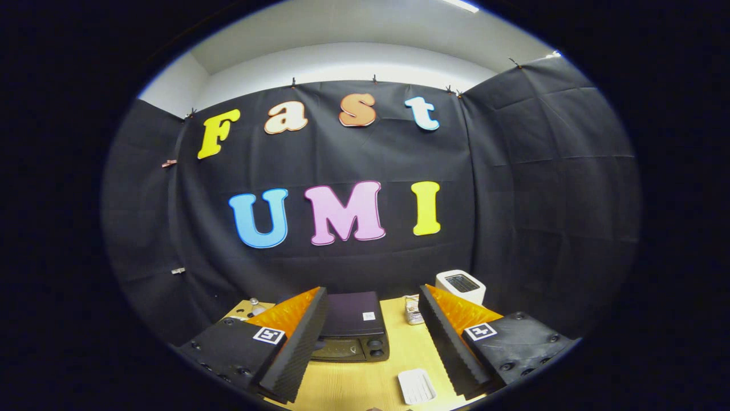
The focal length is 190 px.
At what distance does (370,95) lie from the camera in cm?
89.1

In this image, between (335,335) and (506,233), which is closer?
(335,335)

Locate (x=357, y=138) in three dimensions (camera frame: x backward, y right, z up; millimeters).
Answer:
(-876, -64, 432)

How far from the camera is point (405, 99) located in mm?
926

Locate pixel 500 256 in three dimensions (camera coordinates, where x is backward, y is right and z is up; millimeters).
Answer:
(-895, 777, -295)

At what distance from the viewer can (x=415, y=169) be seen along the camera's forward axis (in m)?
0.93

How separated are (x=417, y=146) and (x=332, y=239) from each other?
0.71 meters

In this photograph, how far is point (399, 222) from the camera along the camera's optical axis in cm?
90.5

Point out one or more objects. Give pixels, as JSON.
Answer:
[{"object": "desk", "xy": [353, 388]}]

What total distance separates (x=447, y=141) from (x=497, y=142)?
12.32 inches

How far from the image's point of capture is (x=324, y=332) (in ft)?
1.10

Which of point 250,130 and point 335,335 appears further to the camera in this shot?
point 250,130

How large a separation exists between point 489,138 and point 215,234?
5.473ft

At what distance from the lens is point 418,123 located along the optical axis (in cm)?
93.4

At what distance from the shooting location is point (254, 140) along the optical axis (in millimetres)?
769

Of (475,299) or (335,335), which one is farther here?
(475,299)

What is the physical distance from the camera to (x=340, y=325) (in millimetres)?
368

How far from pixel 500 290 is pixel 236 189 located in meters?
1.64
